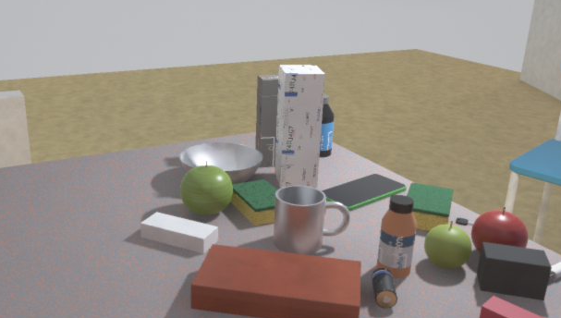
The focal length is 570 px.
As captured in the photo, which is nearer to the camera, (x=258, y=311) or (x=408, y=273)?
(x=258, y=311)

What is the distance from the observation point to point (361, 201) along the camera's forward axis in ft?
3.156

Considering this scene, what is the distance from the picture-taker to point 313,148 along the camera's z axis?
100.5 centimetres

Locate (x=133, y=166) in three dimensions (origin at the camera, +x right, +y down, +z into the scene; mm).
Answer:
(-282, 15, 1087)

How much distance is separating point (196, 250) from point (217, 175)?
13.4 centimetres

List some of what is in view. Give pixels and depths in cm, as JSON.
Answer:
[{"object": "bottle", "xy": [397, 237], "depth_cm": 73.8}, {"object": "phone", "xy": [363, 190], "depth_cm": 100.6}, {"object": "bowl", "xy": [224, 159], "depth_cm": 108.8}]

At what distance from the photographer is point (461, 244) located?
761 mm

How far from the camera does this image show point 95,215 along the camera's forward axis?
2.905ft

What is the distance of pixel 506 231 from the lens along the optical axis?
78.0 centimetres

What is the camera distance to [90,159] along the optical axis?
1.113 metres

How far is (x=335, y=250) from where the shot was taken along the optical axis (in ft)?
2.695

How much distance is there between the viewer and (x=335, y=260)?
28.69 inches

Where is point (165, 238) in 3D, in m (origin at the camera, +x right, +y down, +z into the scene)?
(-0.163, 0.114, 0.810)

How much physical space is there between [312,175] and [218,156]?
7.49 inches

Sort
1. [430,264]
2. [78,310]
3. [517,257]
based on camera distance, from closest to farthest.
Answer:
[78,310], [517,257], [430,264]

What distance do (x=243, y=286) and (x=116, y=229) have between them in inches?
10.84

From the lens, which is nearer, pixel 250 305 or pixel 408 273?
pixel 250 305

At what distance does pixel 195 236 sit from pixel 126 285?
12.1 centimetres
